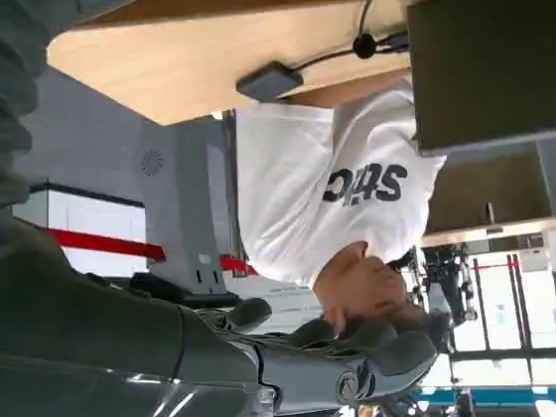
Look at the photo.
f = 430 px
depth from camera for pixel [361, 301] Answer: I'd estimate 758 millimetres.
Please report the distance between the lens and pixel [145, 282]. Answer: Pixel [145, 282] sits about 1486 millimetres away.
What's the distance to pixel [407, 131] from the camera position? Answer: 873 millimetres or so.
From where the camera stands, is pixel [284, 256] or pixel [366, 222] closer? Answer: Pixel [284, 256], it seems.
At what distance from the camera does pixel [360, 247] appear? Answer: It's roughly 829 millimetres from the lens.
